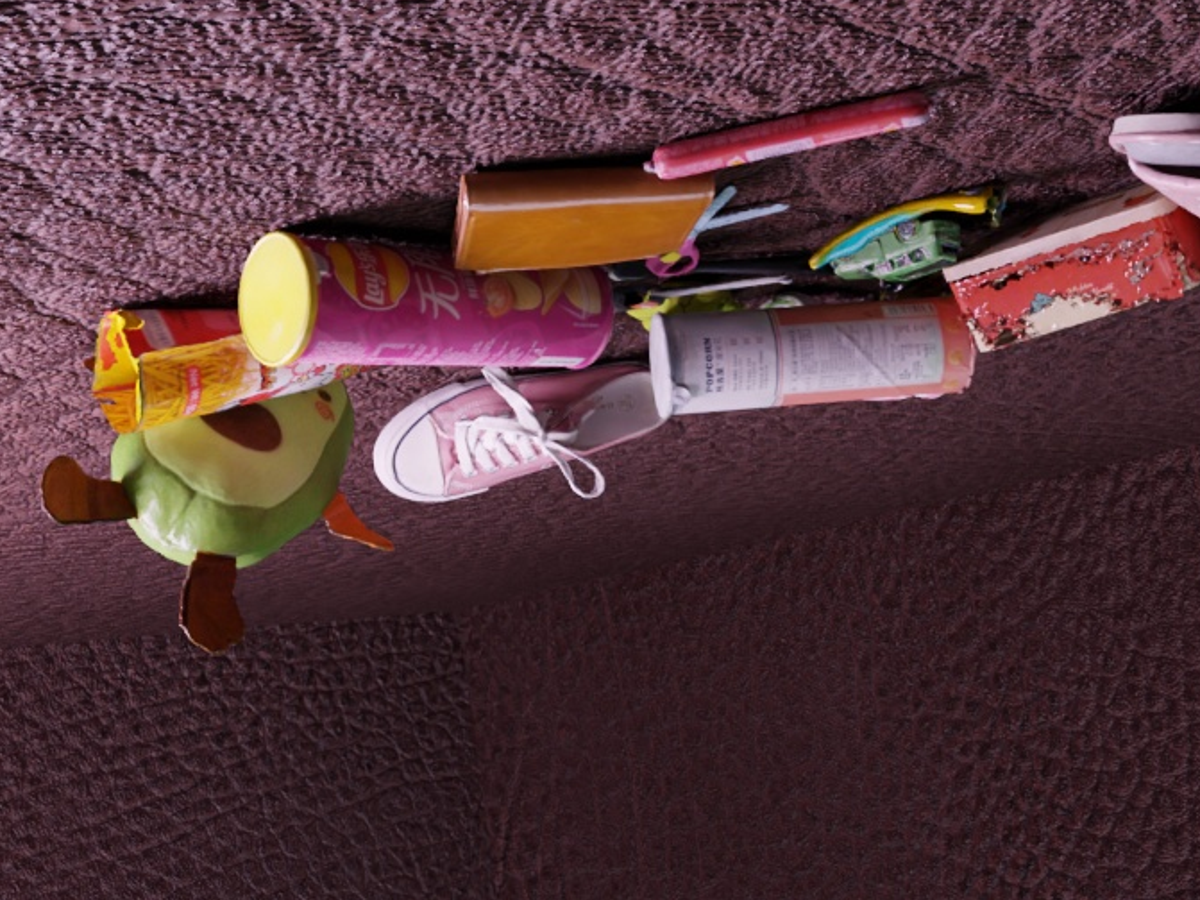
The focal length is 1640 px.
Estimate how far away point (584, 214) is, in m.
0.874
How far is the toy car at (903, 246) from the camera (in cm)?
108.5
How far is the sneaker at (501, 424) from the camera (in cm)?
129.2
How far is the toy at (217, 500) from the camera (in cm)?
104.9
